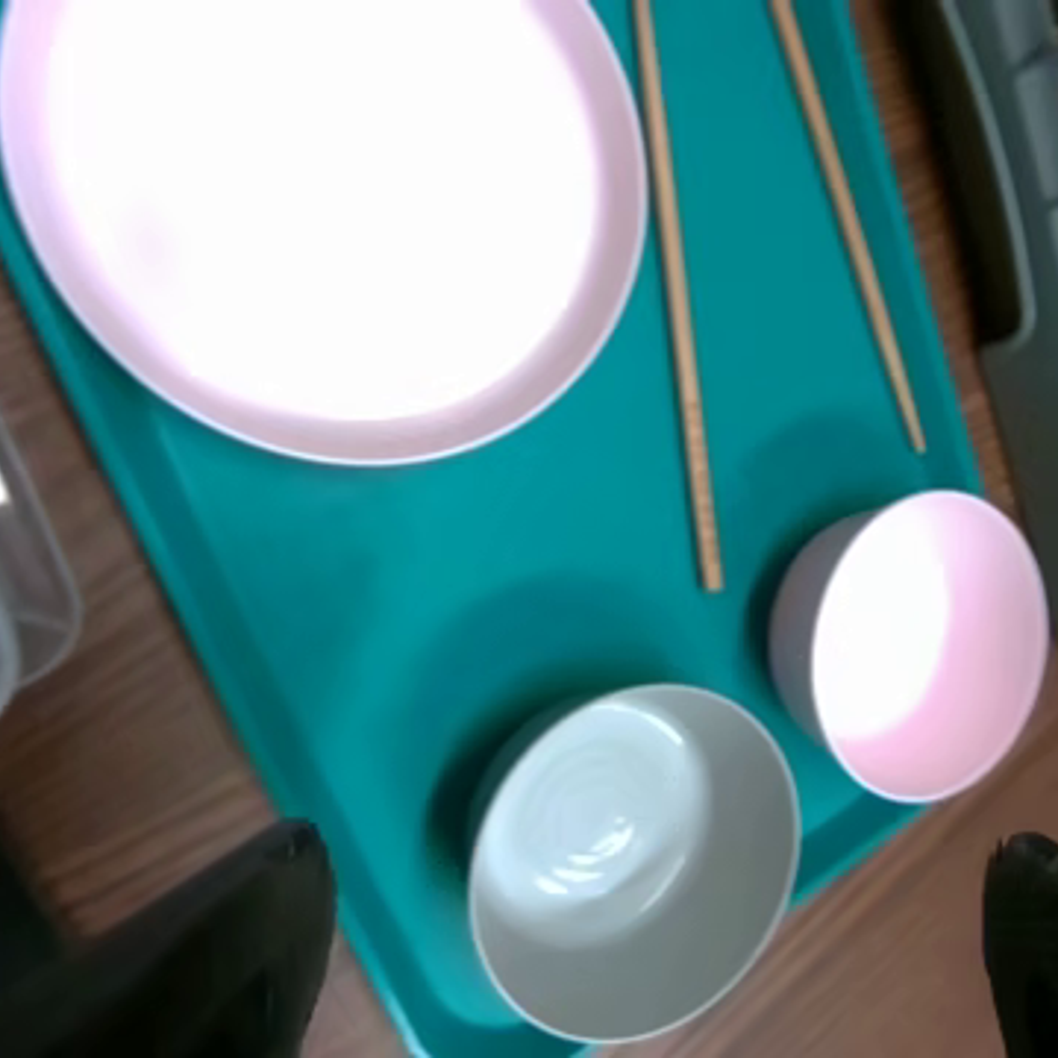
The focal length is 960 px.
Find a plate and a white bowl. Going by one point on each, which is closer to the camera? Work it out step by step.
Plate: pixel (330, 189), depth ≈ 29.9 cm
White bowl: pixel (639, 833), depth ≈ 35.9 cm
Depths: 29.9 < 35.9
Closer: plate
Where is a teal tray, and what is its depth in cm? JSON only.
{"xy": [415, 601], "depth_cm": 32.2}
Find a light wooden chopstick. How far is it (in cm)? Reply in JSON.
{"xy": [789, 45], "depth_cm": 37.3}
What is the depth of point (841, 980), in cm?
41.9
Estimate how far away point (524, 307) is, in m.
0.328
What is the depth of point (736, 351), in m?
0.373
